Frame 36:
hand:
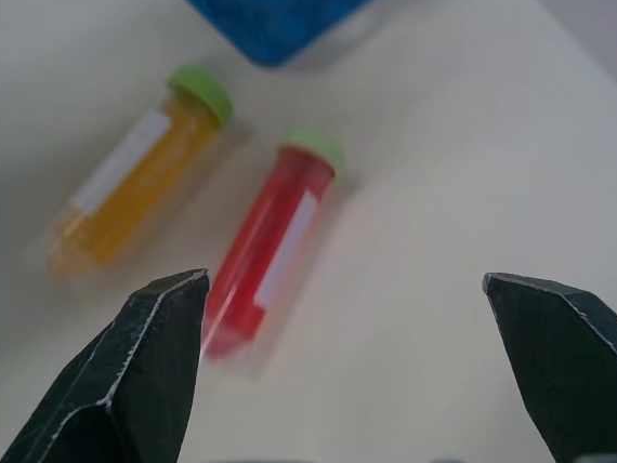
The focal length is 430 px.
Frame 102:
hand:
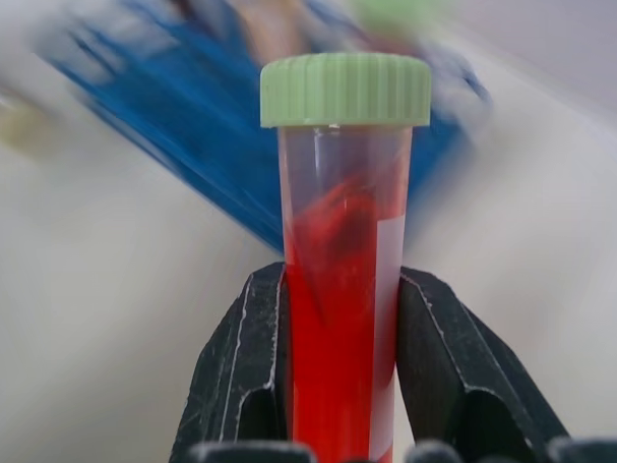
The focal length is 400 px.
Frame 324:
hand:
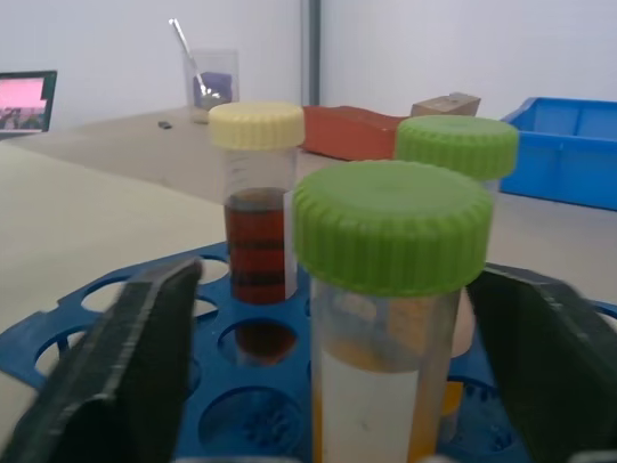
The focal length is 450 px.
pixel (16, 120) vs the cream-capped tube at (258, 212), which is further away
Pixel (16, 120)
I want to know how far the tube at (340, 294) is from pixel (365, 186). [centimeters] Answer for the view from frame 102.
About 2 cm
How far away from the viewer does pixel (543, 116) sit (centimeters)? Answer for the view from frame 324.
About 58 cm
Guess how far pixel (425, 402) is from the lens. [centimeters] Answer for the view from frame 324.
About 9 cm
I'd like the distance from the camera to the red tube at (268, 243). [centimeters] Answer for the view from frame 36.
About 20 cm
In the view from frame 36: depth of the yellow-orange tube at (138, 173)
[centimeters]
About 20 cm
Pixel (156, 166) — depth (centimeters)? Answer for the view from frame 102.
About 25 cm
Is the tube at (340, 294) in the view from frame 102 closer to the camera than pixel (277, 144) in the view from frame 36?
Yes
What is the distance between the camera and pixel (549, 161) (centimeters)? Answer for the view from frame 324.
About 37 cm
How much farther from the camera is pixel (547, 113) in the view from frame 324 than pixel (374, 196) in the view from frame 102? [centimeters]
50 cm
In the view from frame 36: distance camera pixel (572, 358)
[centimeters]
About 7 cm
